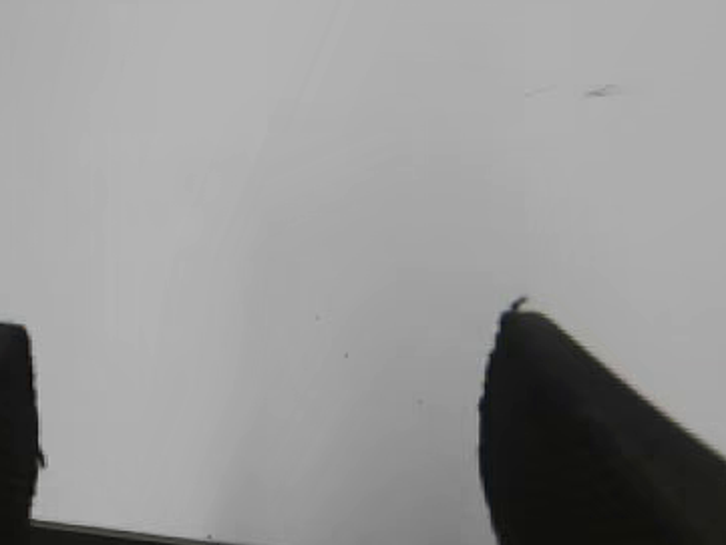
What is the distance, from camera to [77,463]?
0.295m

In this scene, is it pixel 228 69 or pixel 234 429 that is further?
pixel 228 69

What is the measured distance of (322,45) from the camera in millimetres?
356

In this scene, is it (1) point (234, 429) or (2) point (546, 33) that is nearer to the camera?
(1) point (234, 429)

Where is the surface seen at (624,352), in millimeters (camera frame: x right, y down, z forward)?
(79, 24, 314)

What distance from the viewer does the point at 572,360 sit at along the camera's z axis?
0.108 metres

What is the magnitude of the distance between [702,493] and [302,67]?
0.941 feet

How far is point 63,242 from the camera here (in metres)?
0.323

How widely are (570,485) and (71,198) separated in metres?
0.263

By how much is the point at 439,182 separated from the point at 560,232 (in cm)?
4.2

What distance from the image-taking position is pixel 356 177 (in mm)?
335

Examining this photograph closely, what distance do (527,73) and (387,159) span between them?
62 millimetres

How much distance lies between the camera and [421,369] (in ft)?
1.017

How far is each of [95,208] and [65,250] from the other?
0.059 ft

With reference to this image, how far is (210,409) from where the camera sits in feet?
0.993

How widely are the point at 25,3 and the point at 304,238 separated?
146 mm

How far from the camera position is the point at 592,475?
3.69 inches

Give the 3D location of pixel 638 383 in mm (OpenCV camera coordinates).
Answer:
(82, 33, 311)

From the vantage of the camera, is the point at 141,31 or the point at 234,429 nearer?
the point at 234,429

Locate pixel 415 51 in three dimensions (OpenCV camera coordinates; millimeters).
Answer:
(19, -80, 356)

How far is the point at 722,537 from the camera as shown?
0.258 feet
